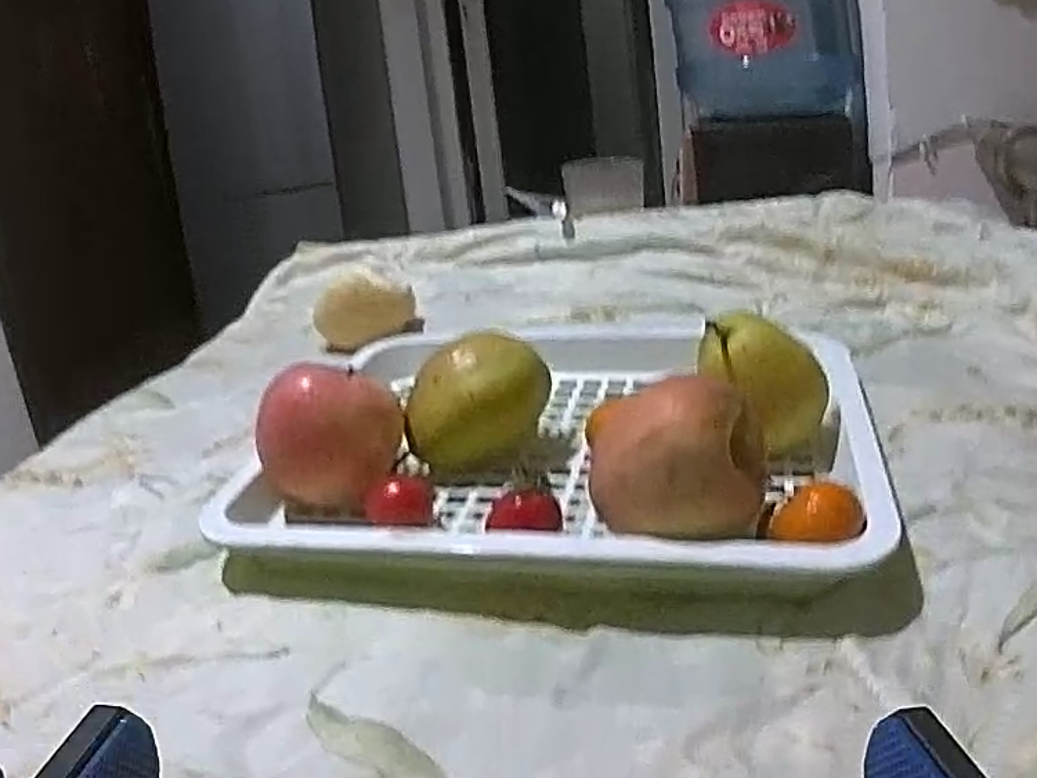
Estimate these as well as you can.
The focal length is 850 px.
1. How broad is the red apple near [331, 427]?
A. 15cm
B. 7cm
C. 31cm
B.
2. What's nearer the camera in this picture, the pale yellow fruit near [745, 347] or the gray fridge?
A. the pale yellow fruit
B. the gray fridge
A.
3. Which one is deeper in the image, the red apple near [331, 427] or the white slotted tray?
A. the white slotted tray
B. the red apple
A.
